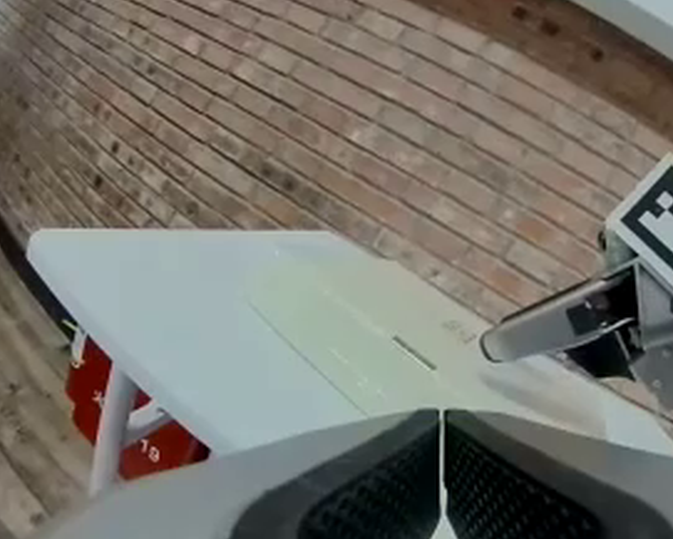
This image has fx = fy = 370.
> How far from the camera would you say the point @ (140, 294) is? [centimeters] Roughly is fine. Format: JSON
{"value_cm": 27}
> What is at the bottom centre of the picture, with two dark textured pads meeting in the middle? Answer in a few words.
the gripper's fingers
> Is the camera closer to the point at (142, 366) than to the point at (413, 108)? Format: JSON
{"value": true}
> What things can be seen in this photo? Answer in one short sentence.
A white table, a pale flat sheet or board on it, a red object with white markings, a brick wall, a wooden floor and parts of robot grippers are in view.
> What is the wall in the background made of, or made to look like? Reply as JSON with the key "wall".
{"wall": "brick"}
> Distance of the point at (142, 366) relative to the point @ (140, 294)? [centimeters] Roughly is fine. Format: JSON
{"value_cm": 8}
